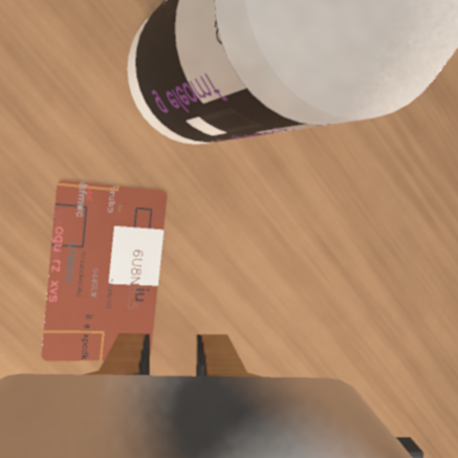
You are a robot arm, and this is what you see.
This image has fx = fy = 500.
Q1. how far is the hand from the bottle at the finger tips
[A] 9.3 centimeters
[B] 16.1 centimeters
A1. [A] 9.3 centimeters

Q2. how far is the hand from the card at the finger tips
[A] 9.8 centimeters
[B] 17.4 centimeters
A2. [A] 9.8 centimeters

Q3. how far is the hand from the point at (150, 295) at the finger tips
[A] 10.0 centimeters
[B] 39.1 centimeters
[C] 5.0 centimeters
[D] 19.7 centimeters
A3. [A] 10.0 centimeters

